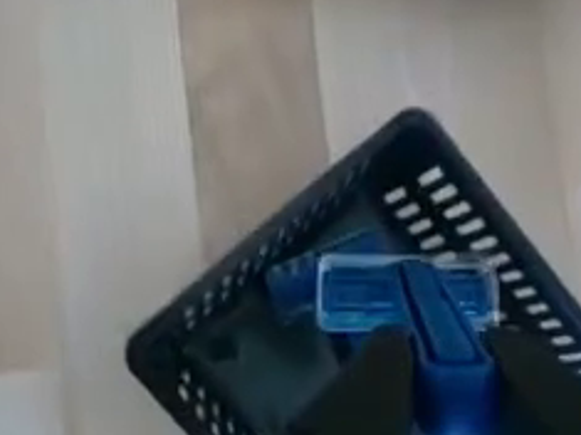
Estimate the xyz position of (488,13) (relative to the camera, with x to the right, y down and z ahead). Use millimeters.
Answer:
(78, -80, 309)

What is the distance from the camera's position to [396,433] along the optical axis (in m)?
0.074

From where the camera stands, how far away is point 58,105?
0.885ft

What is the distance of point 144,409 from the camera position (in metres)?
0.263

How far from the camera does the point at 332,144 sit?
289 mm

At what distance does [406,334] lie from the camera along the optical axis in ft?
0.336

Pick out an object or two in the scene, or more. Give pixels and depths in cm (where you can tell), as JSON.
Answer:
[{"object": "blue razor", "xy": [394, 302]}, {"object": "small black basket", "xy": [238, 354], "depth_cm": 26.6}]

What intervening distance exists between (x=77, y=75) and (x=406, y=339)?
20.1cm

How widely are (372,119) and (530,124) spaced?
0.215 feet

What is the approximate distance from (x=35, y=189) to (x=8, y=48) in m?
0.046

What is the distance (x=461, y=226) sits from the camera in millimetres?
263

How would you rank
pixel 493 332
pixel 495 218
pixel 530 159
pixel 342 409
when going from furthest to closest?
pixel 530 159 > pixel 495 218 > pixel 493 332 > pixel 342 409

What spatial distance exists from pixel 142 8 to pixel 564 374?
227 mm

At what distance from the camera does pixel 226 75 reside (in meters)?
0.283

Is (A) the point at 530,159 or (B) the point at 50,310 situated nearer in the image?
(B) the point at 50,310

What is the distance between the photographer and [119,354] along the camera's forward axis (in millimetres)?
264

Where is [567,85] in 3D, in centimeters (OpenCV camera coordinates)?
(11.2, -5.3, 31.3)

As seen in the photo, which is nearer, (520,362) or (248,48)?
(520,362)
